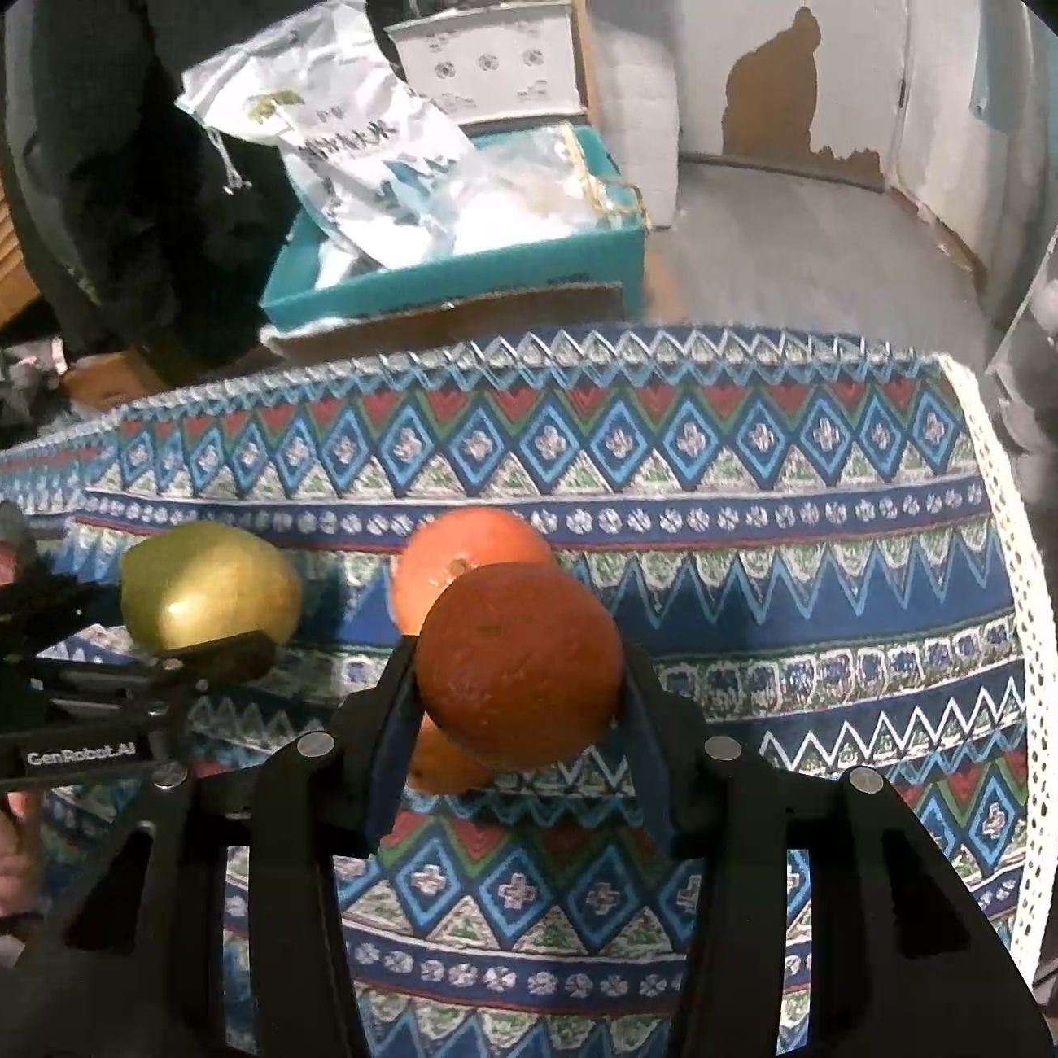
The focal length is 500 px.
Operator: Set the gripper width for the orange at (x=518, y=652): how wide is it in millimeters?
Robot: About 42 mm.
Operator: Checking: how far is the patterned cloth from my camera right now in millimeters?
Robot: About 216 mm.
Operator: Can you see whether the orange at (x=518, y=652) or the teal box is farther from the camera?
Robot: The teal box.
